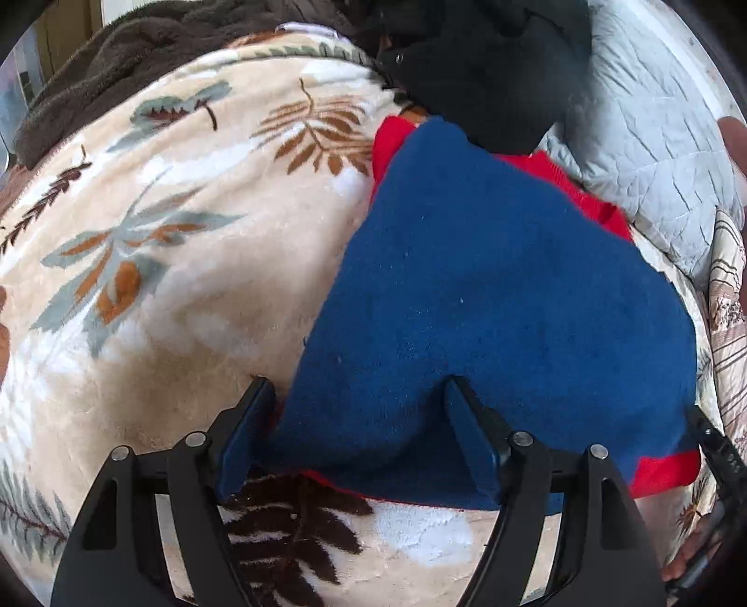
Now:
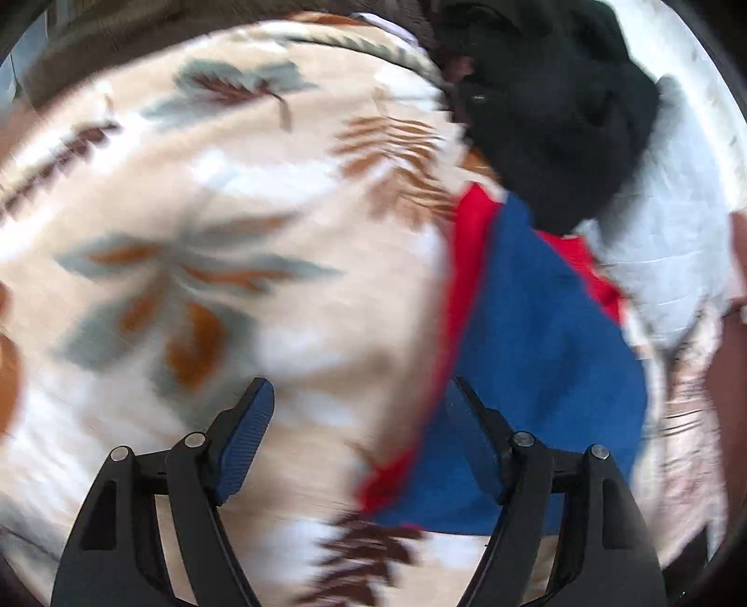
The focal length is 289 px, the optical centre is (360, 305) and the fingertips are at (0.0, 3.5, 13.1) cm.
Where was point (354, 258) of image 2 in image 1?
[263, 202]
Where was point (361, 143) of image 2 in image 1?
[283, 122]
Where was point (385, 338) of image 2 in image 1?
[288, 259]
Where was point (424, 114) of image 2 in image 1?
[352, 89]
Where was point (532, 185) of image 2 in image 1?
[469, 114]
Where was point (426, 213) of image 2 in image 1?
[346, 160]
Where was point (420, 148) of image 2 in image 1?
[342, 111]
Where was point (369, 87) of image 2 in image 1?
[292, 79]
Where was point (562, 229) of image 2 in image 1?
[514, 149]
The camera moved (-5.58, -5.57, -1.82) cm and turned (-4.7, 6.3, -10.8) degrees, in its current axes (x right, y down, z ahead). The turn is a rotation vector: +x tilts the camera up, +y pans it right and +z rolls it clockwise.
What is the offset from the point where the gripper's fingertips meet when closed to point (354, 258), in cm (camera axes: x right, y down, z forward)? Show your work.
Match in image 1: (263, 202)
Lens distortion: too large to triangulate
Depth ≈ 15.8 cm
Right of the camera = (x − centre x) × depth ÷ focal length = (354 − 360) × 15.8 ÷ 289 = -0.3 cm
Down from the camera = (y − centre y) × depth ÷ focal length = (258 − 305) × 15.8 ÷ 289 = -2.6 cm
From the fingertips = (right, down, depth) − fingertips = (-0.3, -2.6, 15.8) − (0.0, 3.5, 13.1) = (-0.3, -6.1, 2.7) cm
If I closed now, would that point be between the fingertips? no
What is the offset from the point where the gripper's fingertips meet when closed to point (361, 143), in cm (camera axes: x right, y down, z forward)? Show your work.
Match in image 1: (283, 122)
Lens distortion: too large to triangulate
Depth ≈ 19.6 cm
Right of the camera ≈ 0.1 cm
Down from the camera ≈ -12.3 cm
From the fingertips = (right, down, depth) − fingertips = (0.1, -12.3, 19.6) − (0.0, 3.5, 13.1) = (0.1, -15.8, 6.5) cm
If I closed now, would that point be between the fingertips? no
